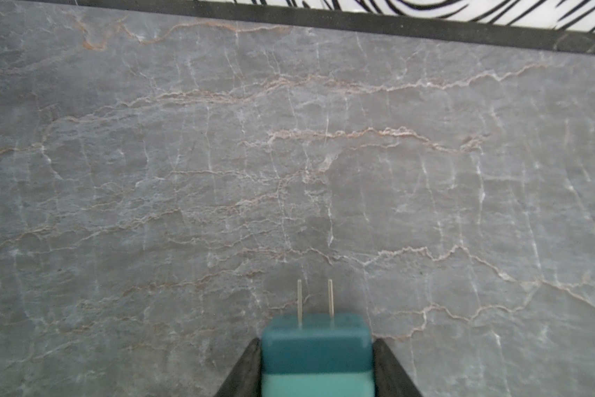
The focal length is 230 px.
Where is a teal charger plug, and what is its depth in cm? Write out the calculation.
Position in the image: (317, 347)
Opposite edges: (261, 349), (372, 349)
Apparent size = 372 - 261 = 111 px
Real size: about 3.8 cm
Distance = focal length * real size / apparent size = 230 * 3.8 / 111 = 7.9 cm
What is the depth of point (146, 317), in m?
0.111
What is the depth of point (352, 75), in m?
0.132
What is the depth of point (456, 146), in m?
0.123
